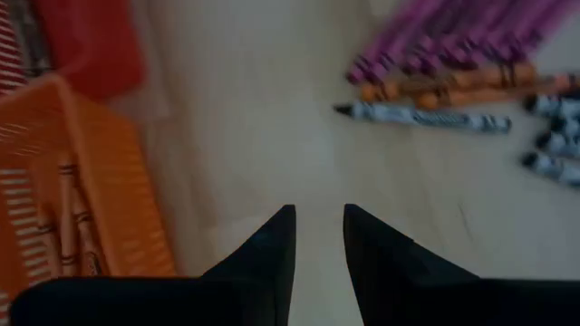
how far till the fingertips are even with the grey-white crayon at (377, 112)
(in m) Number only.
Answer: 0.068
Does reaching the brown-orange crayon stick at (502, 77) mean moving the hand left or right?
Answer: right
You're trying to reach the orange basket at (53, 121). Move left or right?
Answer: left
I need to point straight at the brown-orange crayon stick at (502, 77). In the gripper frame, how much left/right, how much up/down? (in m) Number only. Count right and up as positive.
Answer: +0.096, +0.045
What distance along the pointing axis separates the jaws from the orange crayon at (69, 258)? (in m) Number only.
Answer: 0.065
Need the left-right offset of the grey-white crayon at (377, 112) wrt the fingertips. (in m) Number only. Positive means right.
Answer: +0.037
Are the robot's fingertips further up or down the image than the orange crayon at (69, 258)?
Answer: up
